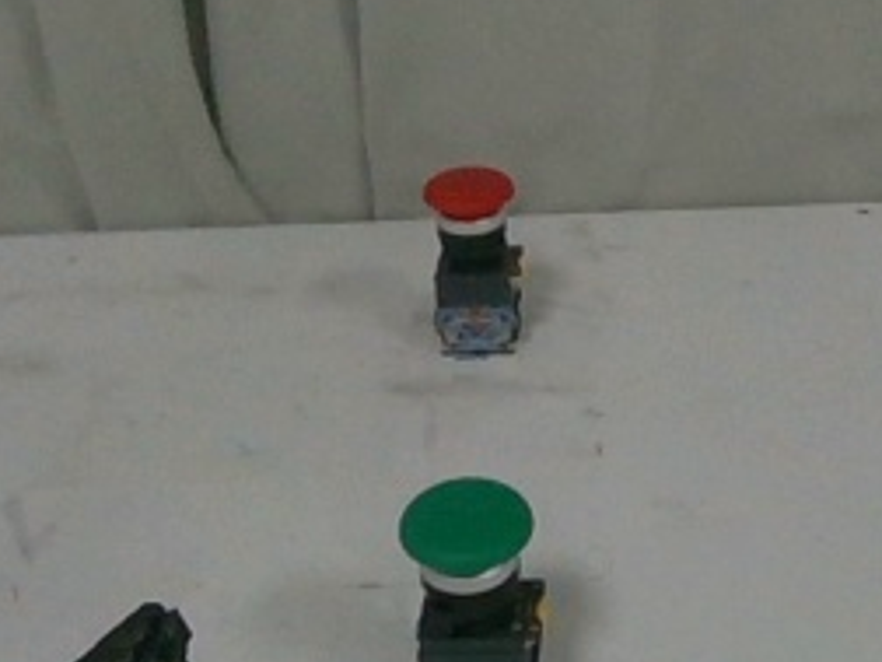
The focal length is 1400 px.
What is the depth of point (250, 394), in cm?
58.1
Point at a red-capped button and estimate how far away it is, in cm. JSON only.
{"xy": [467, 194], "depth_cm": 57.4}
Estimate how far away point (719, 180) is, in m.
0.700
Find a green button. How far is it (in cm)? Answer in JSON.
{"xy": [467, 527], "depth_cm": 39.3}
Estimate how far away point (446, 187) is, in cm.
57.8
